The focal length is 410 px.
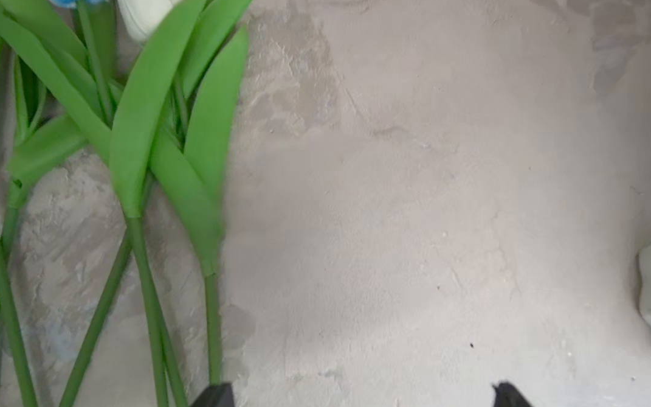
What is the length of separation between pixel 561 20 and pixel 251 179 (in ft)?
0.672

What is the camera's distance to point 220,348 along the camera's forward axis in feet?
0.675

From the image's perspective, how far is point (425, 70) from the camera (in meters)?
0.229

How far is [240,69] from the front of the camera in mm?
225

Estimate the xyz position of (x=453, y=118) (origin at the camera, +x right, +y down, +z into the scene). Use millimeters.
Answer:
(72, -45, 223)

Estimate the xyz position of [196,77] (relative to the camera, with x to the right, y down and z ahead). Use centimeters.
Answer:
(-6.9, -6.4, 22.3)

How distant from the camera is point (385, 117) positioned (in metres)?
0.225

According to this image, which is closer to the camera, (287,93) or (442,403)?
(442,403)

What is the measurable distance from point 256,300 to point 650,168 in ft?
0.727

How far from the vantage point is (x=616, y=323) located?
0.647 ft

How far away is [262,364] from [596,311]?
6.58 inches

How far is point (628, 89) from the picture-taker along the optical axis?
0.220 meters

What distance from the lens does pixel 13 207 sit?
217 mm

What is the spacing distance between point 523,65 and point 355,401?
19.4cm

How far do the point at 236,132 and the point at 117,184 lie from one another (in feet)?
0.206

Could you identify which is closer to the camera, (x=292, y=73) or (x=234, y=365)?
(x=234, y=365)

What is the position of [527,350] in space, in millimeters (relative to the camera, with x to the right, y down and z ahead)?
(99, 67, 197)

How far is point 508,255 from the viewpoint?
20.7cm

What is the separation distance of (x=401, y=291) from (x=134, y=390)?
13.3cm

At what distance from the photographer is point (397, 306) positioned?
0.674 ft

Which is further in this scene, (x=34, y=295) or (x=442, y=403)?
(x=34, y=295)
